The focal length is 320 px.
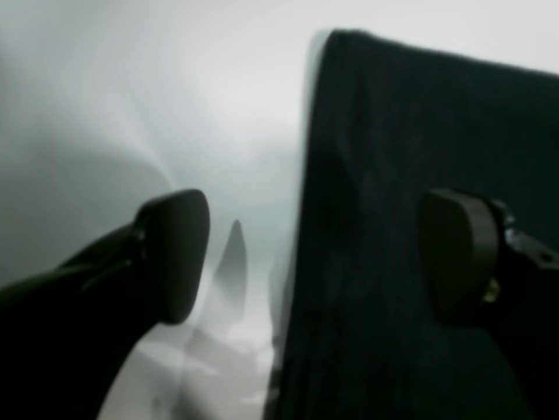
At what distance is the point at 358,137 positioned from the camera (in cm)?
16.1

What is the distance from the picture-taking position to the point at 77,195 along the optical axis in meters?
0.178

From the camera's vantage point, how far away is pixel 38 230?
179 mm

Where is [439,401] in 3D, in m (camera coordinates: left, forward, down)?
(-0.077, 0.143, 0.092)

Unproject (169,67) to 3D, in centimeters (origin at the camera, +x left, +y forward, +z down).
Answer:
(5.8, 17.8, -7.6)

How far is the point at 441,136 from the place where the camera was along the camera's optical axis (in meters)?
0.156

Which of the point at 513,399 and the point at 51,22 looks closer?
the point at 513,399

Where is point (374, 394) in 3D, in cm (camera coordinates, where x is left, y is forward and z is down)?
(-4.6, 14.7, 8.9)

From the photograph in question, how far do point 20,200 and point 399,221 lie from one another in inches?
7.79

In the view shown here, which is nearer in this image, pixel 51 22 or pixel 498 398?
pixel 498 398

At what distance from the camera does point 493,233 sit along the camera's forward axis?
6.6cm

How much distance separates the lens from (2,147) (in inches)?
7.34

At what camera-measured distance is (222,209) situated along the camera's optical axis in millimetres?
167

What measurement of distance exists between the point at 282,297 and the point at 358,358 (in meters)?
0.047

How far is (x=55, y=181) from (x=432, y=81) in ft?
0.672

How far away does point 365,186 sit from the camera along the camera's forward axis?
0.158m

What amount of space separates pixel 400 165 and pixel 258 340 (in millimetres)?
114

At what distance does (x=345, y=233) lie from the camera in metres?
0.157

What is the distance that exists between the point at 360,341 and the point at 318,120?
113 millimetres
